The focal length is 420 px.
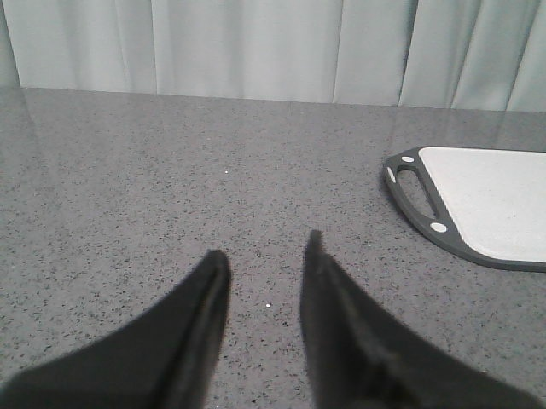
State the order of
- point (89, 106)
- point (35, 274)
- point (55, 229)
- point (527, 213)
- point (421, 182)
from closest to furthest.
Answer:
point (35, 274), point (55, 229), point (527, 213), point (421, 182), point (89, 106)

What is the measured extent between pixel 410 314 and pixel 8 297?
1.020 ft

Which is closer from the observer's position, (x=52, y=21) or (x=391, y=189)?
(x=391, y=189)

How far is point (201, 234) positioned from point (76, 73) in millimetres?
509

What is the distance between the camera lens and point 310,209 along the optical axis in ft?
1.461

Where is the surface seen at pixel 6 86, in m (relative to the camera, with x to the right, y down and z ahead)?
(-0.486, -0.181, 0.767)

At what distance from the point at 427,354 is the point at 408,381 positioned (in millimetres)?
12

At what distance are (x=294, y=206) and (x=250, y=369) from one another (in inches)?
7.93

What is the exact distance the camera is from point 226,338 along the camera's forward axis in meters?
0.298

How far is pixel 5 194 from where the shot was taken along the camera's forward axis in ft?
1.487

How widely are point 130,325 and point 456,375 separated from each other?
2.22 inches

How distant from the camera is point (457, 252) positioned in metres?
0.384

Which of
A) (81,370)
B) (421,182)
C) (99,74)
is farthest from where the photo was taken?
(99,74)

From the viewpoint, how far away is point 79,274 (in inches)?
13.81

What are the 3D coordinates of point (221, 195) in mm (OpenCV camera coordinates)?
(-58, 11, 464)

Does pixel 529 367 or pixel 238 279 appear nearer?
pixel 529 367

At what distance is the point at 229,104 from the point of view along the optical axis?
72.5 cm

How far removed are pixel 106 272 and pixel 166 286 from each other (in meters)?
0.056

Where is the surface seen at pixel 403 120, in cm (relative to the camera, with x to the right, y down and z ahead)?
(21.0, -10.6, 68.1)

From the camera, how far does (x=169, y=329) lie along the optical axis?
7.6cm

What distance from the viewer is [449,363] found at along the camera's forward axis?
0.231 feet

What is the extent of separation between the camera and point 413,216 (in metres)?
0.416
